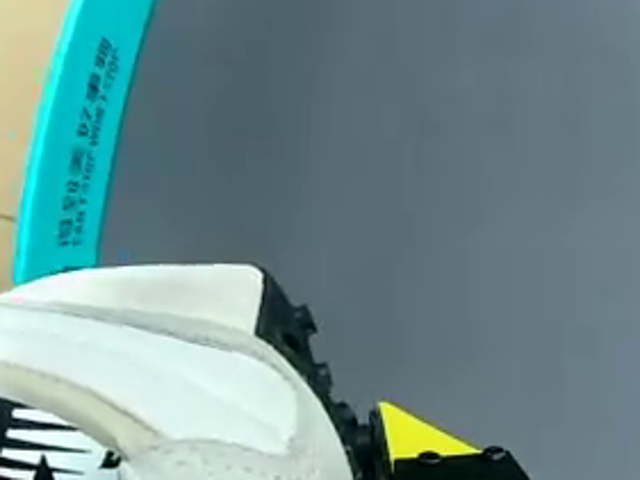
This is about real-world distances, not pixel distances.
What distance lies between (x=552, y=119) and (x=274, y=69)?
0.27 meters

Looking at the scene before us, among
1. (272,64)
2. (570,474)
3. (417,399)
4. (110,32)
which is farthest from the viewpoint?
(570,474)

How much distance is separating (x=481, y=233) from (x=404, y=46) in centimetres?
17.8

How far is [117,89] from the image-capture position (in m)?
0.33

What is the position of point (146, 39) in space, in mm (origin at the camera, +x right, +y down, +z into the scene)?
(-145, -164, 356)

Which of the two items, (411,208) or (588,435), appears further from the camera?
(588,435)

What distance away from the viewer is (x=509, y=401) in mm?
422

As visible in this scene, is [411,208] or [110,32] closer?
[110,32]

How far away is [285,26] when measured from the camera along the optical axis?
374 mm

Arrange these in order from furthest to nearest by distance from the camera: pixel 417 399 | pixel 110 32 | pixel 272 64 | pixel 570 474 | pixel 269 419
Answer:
pixel 570 474, pixel 417 399, pixel 272 64, pixel 110 32, pixel 269 419

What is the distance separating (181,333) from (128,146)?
31.0 centimetres

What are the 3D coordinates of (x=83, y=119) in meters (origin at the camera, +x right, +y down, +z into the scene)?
(-0.150, -0.075, 0.271)

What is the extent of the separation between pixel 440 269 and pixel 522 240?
0.288 feet

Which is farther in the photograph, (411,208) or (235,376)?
(411,208)

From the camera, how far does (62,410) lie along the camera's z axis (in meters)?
0.07

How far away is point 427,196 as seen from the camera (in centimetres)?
39.9

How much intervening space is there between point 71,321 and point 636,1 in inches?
25.01

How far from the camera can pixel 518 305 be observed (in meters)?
0.42

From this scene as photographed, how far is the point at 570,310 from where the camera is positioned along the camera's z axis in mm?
430

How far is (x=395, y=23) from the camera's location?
38.9 centimetres

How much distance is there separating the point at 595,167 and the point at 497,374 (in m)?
0.23

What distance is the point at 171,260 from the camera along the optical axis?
0.37 meters

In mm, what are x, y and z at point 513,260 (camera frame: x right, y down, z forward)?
(177, 20, 416)
